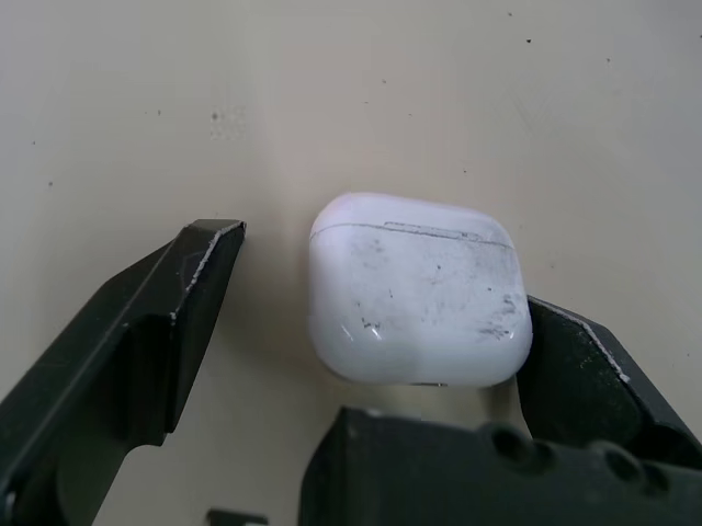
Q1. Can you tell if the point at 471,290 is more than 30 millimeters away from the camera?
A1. Yes.

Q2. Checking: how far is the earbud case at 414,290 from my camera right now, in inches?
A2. Roughly 3.3 inches from the viewpoint.

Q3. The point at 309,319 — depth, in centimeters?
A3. 8.3 centimeters or so.

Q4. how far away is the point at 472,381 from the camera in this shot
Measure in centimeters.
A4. 8.5 centimeters.

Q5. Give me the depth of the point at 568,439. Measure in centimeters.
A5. 7.8 centimeters from the camera.

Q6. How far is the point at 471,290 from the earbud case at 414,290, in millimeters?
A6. Estimated: 12 millimeters.

